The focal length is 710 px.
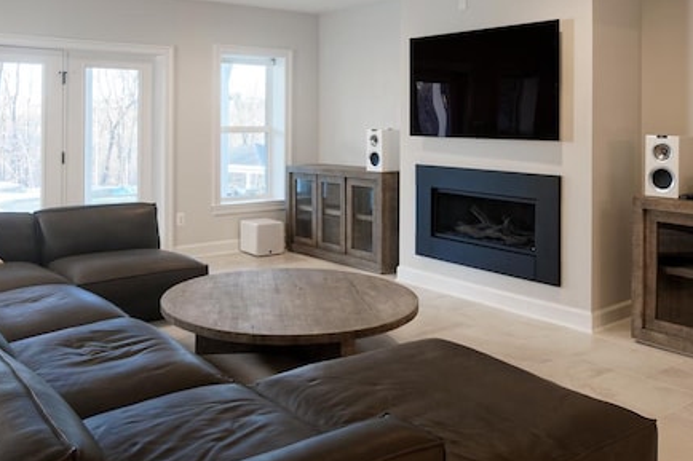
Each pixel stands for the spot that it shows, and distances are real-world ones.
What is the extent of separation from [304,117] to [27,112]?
8.97 ft

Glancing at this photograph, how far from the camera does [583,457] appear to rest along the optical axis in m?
2.04

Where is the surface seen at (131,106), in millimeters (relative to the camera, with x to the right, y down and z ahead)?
(-2002, -1160, 6528)

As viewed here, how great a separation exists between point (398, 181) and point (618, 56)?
2196 mm

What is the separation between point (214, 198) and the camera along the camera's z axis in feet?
22.9

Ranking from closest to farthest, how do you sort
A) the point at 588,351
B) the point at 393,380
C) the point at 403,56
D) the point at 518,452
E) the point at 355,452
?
1. the point at 355,452
2. the point at 518,452
3. the point at 393,380
4. the point at 588,351
5. the point at 403,56

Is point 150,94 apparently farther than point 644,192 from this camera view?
Yes

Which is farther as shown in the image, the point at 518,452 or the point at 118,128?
the point at 118,128

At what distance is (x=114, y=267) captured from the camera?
432 centimetres

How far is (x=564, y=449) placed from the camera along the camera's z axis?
2035mm

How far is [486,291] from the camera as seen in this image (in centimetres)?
524

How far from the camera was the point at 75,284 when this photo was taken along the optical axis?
4.11 metres

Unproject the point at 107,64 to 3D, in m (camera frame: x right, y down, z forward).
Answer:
(-2.15, -1.50, 6.30)

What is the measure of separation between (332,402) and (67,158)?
4.78 metres

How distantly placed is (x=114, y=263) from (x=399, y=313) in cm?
200

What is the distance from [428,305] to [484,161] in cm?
112

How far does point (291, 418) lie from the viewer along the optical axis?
2043 millimetres

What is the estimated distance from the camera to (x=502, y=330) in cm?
456

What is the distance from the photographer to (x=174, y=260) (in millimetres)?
4593

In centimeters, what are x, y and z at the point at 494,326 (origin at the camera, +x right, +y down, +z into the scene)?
(97, 63, 467)

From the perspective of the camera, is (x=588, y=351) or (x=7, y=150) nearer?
(x=588, y=351)

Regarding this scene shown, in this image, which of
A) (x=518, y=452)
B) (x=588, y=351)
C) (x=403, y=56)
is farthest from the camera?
(x=403, y=56)

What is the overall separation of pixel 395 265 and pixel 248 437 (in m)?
4.43
